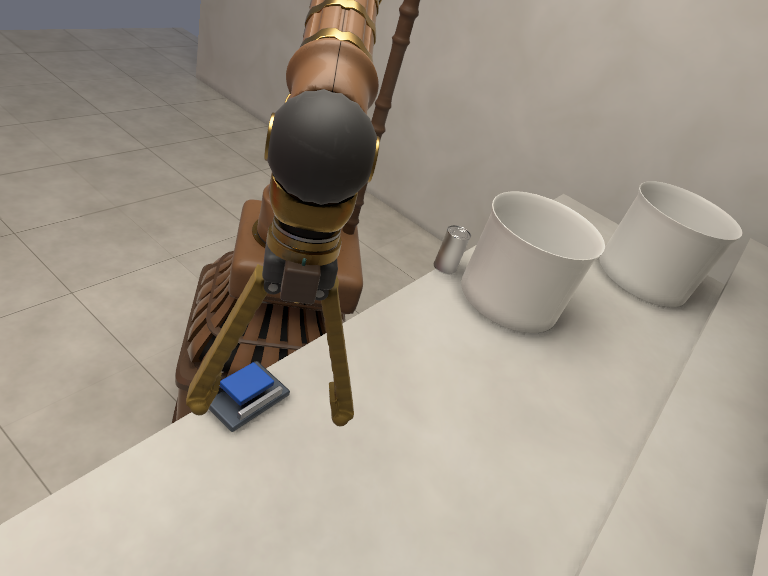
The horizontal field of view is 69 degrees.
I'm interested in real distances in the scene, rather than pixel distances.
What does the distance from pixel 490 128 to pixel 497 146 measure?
0.096 metres

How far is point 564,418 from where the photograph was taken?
1.229 m

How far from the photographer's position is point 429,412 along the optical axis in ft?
3.729

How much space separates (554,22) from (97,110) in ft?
8.552

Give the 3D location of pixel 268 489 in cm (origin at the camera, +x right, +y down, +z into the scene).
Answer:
(-18.9, 33.0, 91.4)

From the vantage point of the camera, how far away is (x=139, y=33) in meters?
4.451

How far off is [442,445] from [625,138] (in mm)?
1897

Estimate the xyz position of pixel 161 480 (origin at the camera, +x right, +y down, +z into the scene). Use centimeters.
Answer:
(-35.0, 30.3, 87.7)

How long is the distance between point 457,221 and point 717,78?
137.2 cm

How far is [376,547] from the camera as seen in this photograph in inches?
34.93

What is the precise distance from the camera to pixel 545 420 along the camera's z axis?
1209 mm

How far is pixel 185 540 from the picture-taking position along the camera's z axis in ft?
2.682

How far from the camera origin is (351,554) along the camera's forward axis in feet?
2.847

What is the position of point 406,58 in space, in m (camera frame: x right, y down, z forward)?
(0.119, -1.215, 2.951)

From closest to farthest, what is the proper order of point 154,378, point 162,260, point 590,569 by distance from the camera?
point 590,569, point 154,378, point 162,260

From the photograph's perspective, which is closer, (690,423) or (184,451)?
(184,451)

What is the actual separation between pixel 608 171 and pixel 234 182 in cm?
194.1

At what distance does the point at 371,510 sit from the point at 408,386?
0.302 meters

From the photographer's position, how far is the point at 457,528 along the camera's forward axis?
37.46 inches

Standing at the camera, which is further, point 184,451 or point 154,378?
point 154,378

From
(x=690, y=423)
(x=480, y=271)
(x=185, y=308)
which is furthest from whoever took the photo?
(x=185, y=308)

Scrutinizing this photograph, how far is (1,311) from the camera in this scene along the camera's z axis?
200.8 cm

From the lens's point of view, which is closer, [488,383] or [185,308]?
[488,383]
